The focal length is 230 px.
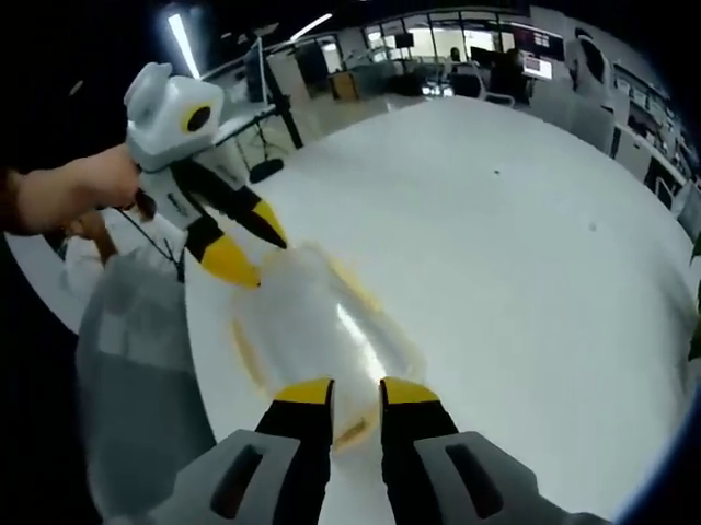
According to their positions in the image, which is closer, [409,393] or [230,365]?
[409,393]

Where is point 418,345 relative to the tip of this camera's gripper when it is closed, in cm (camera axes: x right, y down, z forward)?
(5.3, 1.9, 8.8)

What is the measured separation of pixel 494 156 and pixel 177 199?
1.776ft

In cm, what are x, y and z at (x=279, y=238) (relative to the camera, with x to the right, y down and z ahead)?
(-6.8, -2.8, 20.3)

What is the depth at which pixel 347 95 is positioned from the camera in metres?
3.626

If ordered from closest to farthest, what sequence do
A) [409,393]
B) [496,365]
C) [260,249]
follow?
[409,393] → [496,365] → [260,249]

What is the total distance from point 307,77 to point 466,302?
5.276 m

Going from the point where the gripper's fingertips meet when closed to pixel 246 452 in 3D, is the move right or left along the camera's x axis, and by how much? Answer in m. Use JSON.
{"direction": "left", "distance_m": 0.041}

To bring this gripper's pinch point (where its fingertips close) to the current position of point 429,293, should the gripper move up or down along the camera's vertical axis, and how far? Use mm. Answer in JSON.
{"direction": "up", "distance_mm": 29}

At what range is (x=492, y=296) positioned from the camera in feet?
0.734

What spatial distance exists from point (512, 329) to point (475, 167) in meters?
0.323

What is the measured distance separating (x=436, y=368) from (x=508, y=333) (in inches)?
3.39

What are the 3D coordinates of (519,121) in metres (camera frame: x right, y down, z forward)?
(0.565, -0.506, 0.516)

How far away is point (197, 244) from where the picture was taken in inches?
5.64

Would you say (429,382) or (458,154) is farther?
(458,154)

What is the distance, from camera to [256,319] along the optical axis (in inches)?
10.96

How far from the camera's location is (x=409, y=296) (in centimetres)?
25.1

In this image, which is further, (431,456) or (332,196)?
(332,196)

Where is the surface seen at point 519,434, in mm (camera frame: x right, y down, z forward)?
(153, 153, 131)

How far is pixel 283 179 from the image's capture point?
0.502m

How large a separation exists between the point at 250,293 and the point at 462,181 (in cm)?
39.2

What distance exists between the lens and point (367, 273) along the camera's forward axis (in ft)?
0.925

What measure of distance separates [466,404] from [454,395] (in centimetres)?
1.5

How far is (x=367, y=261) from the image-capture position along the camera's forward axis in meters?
0.294

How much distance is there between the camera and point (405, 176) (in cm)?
39.5

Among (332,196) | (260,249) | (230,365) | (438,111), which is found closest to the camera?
(230,365)

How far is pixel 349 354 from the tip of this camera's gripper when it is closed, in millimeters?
105
